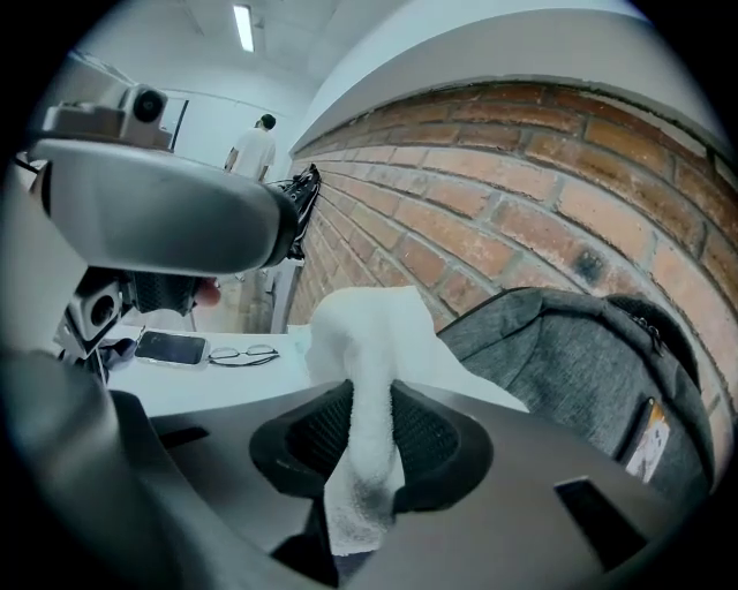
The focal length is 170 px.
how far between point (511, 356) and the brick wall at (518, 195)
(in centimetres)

about 19.5 centimetres

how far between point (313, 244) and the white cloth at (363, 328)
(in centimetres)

about 69.4 centimetres

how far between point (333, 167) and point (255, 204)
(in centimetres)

about 86.5 centimetres

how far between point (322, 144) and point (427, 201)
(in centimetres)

about 120.9 centimetres

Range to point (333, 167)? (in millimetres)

about 673 millimetres

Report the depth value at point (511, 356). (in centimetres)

about 9.7 centimetres

